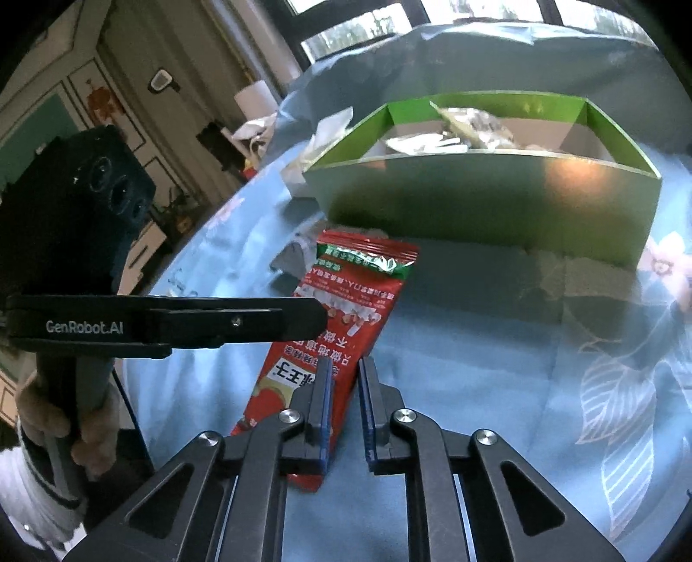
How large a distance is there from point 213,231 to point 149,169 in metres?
2.178

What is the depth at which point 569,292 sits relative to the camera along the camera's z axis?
0.378ft

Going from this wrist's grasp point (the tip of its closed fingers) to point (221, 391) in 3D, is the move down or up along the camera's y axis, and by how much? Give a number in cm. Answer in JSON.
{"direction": "down", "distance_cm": 3.3}

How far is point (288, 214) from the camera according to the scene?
313mm

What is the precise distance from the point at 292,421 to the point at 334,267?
82mm

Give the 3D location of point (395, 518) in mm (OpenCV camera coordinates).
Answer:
(23, 96, 83)

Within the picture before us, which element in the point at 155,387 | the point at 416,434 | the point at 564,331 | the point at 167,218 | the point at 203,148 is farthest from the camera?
the point at 167,218

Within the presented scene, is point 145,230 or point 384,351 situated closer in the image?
point 384,351

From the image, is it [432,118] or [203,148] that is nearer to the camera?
[432,118]

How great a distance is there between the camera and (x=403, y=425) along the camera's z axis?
7.1 cm

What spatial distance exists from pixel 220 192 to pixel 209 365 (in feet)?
6.964

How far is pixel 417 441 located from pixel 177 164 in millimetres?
2515

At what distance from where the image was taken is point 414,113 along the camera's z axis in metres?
0.275

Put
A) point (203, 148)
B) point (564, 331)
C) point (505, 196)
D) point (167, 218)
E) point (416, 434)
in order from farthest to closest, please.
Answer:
point (167, 218), point (203, 148), point (505, 196), point (564, 331), point (416, 434)

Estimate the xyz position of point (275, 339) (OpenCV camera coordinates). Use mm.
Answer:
(-27, 17, 102)

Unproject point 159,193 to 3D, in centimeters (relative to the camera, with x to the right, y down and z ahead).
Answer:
(-161.2, -89.6, 180.5)

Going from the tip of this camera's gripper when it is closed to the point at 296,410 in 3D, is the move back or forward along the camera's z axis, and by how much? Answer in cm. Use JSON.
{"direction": "back", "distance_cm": 5.0}

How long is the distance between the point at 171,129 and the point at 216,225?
6.238 ft

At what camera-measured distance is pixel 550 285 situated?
0.407 feet

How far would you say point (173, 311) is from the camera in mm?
70

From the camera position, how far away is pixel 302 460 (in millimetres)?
63

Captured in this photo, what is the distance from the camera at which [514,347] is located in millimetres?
114

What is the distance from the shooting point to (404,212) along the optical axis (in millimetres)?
187

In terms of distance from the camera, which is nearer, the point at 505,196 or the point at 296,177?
the point at 505,196

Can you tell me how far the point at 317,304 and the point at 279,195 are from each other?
1.008 feet

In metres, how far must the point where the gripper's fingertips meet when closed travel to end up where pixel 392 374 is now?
0.026

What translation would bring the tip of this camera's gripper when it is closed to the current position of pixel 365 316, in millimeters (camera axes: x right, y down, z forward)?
(9, -27, -6)
